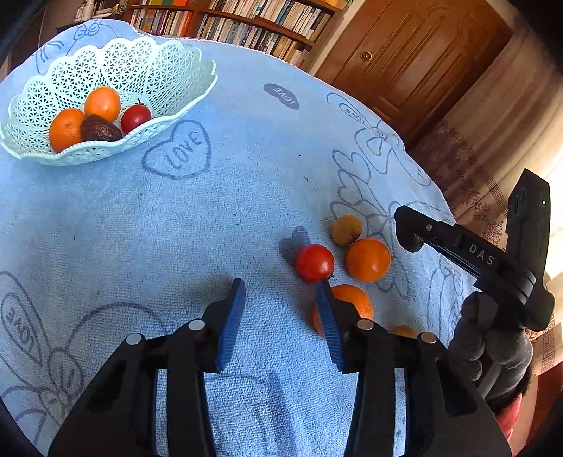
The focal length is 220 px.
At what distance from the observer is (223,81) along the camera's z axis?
257 millimetres

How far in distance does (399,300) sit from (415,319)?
34mm

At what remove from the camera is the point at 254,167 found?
0.190 m

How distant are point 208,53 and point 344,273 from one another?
41.8 centimetres

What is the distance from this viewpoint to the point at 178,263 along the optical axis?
0.387ft

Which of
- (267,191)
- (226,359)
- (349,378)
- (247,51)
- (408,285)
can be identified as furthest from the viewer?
(247,51)

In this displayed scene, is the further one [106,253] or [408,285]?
[408,285]

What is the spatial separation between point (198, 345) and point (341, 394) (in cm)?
11.2

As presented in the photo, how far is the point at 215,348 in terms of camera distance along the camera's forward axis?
0.205ft

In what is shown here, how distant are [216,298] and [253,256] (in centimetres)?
4.0

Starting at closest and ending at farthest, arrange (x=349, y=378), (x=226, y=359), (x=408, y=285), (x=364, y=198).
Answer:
(x=226, y=359), (x=349, y=378), (x=408, y=285), (x=364, y=198)

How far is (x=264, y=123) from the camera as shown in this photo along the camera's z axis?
0.769 ft

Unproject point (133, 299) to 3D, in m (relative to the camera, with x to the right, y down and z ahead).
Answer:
(-0.079, 0.037, 0.094)

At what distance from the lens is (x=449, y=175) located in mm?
840

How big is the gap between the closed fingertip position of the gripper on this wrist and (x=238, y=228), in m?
0.050

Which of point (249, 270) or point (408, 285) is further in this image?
point (408, 285)

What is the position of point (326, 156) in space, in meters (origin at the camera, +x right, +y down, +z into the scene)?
(0.059, -0.093, 0.255)

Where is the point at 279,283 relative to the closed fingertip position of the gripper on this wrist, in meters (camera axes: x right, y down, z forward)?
(0.000, 0.001, 0.011)

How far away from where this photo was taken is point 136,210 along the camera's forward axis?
0.391 feet

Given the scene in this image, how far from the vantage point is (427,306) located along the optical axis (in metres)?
0.203

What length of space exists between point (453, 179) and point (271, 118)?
42.75 inches

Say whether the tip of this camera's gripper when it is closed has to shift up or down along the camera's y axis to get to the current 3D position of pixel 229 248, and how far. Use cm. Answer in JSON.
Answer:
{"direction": "up", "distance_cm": 2.4}

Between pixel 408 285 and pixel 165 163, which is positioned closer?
pixel 165 163

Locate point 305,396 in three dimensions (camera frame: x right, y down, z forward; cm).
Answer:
(1.6, 10.2, 10.4)

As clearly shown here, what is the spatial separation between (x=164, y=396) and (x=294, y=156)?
0.780 ft

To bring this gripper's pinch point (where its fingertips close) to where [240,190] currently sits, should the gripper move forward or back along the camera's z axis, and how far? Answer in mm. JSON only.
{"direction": "forward", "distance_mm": 39}

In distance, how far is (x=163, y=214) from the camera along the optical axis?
0.128 meters
